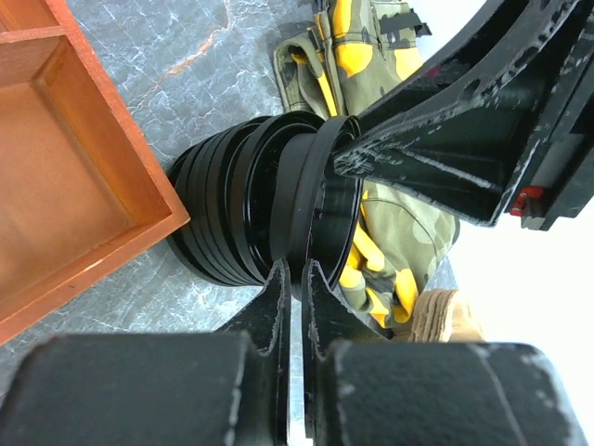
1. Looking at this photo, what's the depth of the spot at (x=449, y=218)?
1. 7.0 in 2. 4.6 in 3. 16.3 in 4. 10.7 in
3
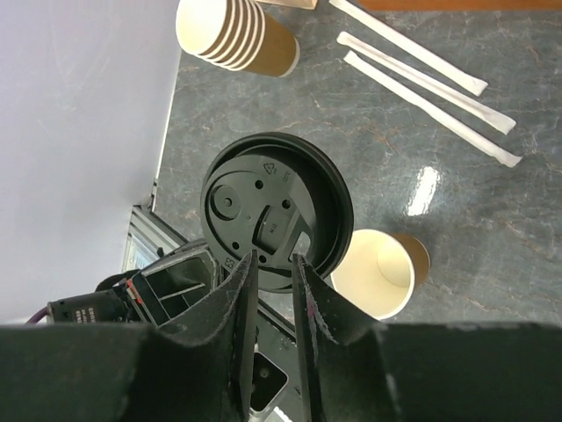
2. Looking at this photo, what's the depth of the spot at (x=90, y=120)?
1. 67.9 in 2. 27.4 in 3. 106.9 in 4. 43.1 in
2
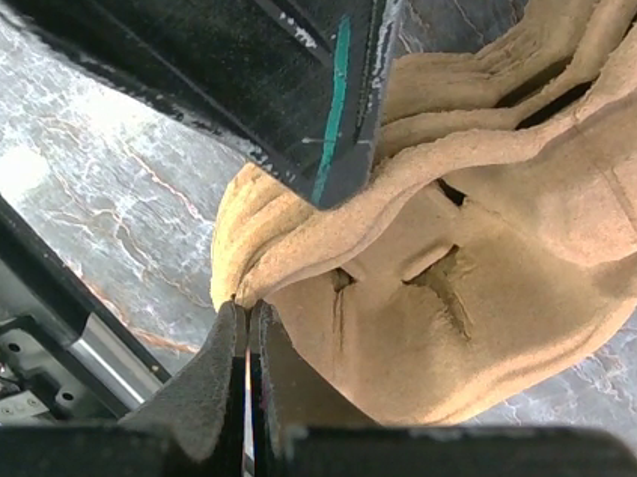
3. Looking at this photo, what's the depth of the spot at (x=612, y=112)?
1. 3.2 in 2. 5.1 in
2
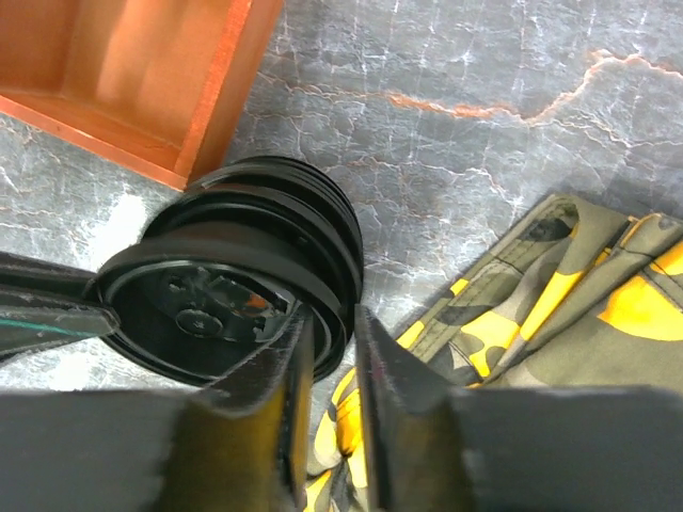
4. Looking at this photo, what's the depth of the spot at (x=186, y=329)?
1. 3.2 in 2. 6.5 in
2
